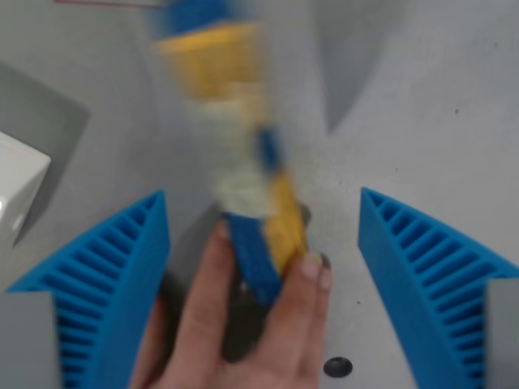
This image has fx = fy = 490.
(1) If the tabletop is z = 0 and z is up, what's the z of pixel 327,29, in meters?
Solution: 0.000
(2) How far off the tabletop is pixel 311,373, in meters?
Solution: 0.066
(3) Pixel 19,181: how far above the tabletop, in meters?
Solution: 0.029
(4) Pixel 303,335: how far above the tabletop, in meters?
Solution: 0.063
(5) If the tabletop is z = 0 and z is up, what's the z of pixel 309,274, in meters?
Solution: 0.043
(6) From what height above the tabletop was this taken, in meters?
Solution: 0.225
